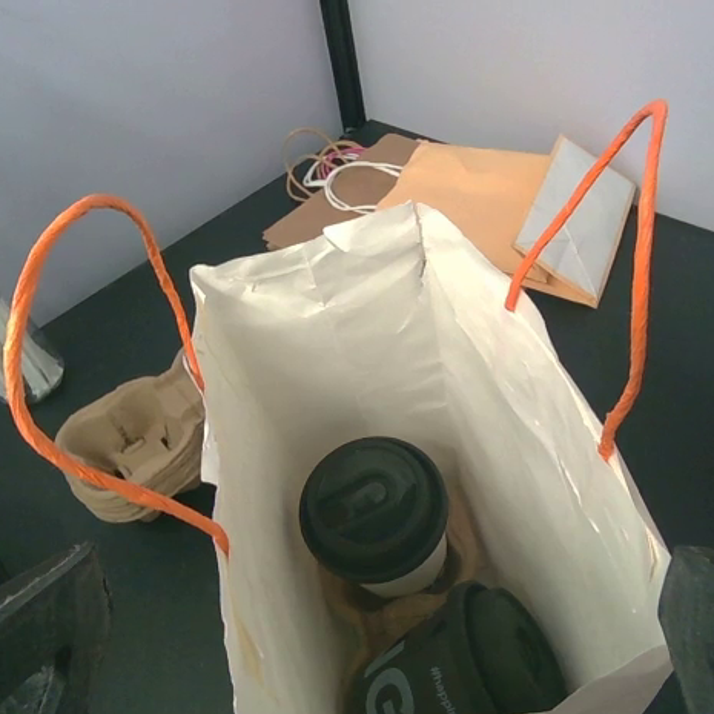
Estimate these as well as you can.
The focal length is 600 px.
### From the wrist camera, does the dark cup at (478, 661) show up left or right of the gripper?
right

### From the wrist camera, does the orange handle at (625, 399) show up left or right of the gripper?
right

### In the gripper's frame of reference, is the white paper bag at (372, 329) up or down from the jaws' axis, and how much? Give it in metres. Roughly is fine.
0.05 m down

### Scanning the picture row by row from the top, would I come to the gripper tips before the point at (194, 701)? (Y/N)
Y

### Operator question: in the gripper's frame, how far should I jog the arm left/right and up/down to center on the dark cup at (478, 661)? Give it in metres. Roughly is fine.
0.05 m right / 0.18 m down

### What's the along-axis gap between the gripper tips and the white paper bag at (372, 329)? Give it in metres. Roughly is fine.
approximately 0.23 m

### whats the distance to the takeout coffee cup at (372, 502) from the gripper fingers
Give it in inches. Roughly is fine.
approximately 10 in

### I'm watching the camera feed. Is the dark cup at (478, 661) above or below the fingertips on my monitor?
below

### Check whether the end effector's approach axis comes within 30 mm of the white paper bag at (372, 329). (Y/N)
N

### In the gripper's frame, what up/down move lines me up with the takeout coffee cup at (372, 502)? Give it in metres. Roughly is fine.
0.15 m down

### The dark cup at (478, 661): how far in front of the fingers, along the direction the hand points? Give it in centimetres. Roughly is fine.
approximately 13 cm

